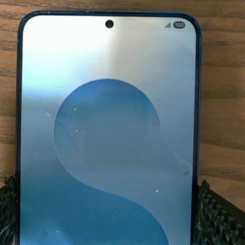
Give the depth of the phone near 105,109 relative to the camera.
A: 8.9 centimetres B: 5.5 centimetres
A: 8.9 centimetres
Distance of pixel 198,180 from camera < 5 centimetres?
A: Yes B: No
B: No
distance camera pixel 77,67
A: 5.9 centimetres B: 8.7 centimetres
B: 8.7 centimetres
